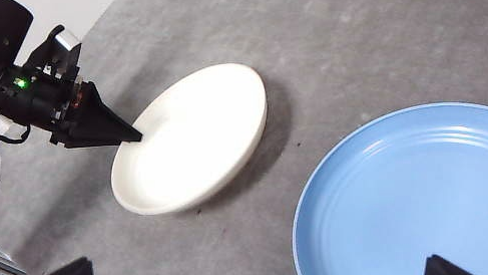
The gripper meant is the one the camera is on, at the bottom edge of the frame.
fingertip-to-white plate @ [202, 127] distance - 39.4 cm
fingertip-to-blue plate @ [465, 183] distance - 26.3 cm
